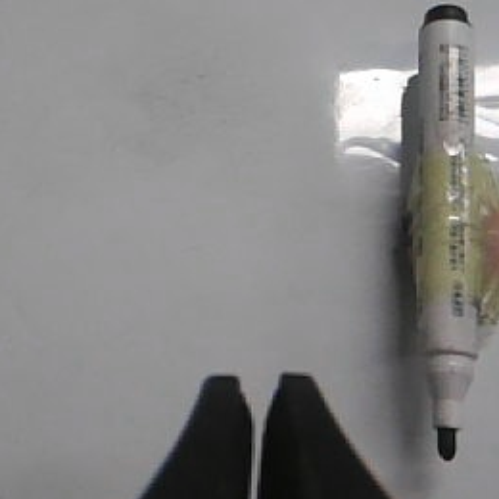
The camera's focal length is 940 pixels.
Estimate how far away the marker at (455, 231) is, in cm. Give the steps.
Actual size ≈ 10.4 cm
Opposite edges: (427, 13), (473, 371)
Size in the image = sqrt((473 - 427)^2 + (371 - 13)^2) = 361 px
Depth = focal length * actual size / size in the image = 940 * 10.4 / 361 = 27.1 cm
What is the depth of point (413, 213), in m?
0.263
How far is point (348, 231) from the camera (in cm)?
28.2
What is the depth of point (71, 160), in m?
0.292
